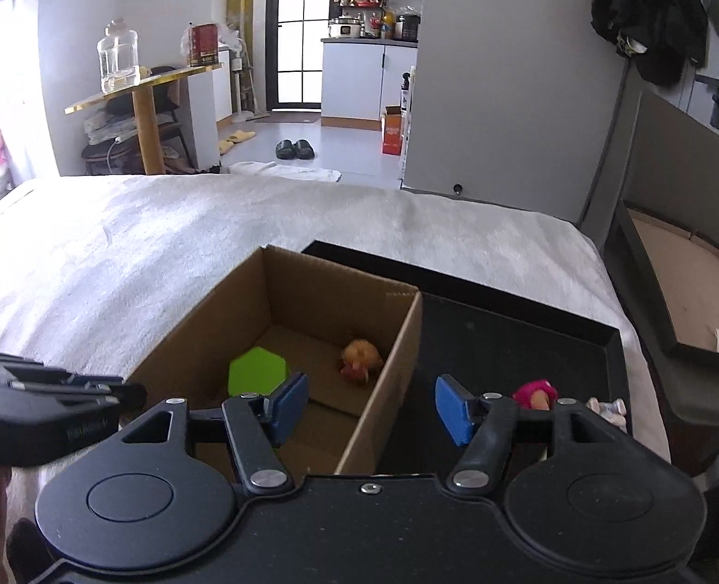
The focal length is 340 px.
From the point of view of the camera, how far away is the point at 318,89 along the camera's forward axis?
2.63 m

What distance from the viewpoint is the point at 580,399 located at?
0.28 meters

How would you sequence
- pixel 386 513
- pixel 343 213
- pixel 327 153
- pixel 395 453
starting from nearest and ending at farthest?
1. pixel 386 513
2. pixel 395 453
3. pixel 343 213
4. pixel 327 153

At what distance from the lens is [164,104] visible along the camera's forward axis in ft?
3.88

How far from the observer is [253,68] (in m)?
2.49

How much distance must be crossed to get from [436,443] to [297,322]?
6.70 inches

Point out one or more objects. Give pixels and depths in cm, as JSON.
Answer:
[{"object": "gold-topped side table", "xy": [144, 86], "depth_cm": 63.0}, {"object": "green hexagonal block", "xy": [255, 371], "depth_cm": 23.8}, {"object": "small orange-headed doll", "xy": [359, 358], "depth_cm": 28.3}, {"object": "black tray", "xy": [500, 339], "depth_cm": 34.7}, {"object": "pink toy", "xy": [534, 392], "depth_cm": 25.9}]

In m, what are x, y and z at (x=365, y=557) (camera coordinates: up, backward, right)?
(-0.038, -0.038, 0.000)

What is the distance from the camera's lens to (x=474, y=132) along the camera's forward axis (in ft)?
4.19

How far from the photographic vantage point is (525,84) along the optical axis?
1.07 metres

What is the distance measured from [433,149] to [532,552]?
4.984ft

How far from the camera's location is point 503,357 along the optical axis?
0.33m

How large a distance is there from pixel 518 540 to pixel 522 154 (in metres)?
1.55

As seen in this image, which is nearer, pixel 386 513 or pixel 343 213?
pixel 386 513

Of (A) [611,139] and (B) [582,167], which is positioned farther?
(B) [582,167]

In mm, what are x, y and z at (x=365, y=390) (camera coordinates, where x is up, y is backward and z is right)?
(-84, -285, 4)

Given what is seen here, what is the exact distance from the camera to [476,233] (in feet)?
1.66

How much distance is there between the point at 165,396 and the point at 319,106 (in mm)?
3070
